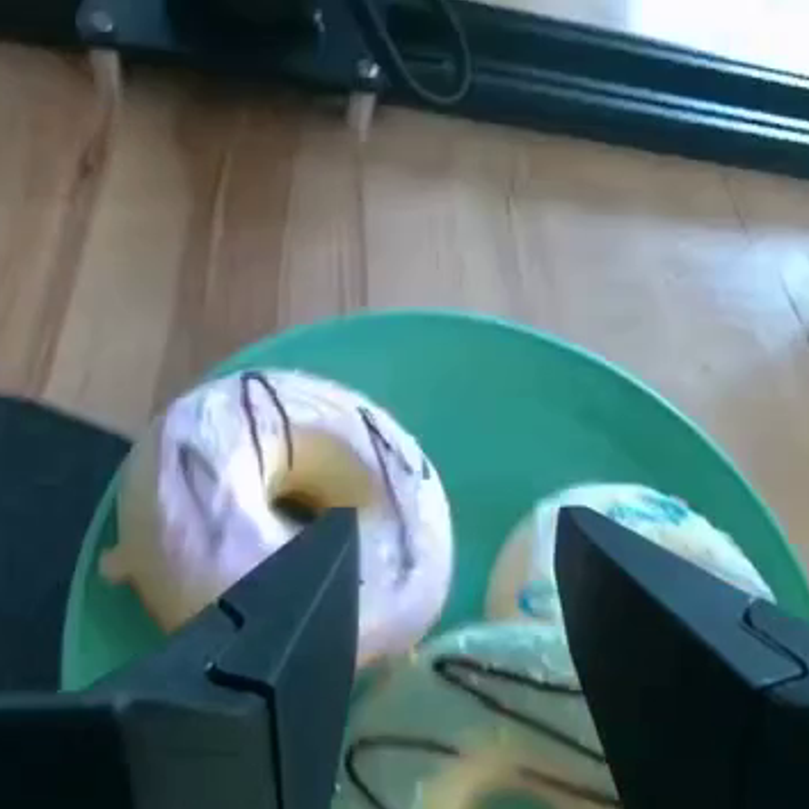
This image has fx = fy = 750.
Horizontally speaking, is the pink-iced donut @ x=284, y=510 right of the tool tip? no
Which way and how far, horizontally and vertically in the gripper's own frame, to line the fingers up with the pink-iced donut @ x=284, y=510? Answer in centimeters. 3.8 left / 2.8 down
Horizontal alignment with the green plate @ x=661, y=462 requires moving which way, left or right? right
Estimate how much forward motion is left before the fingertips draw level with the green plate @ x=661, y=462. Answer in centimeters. 11.3
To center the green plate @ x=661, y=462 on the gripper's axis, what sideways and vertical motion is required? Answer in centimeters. 7.0 right / 4.0 down
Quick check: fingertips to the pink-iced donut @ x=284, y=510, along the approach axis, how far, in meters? 0.061
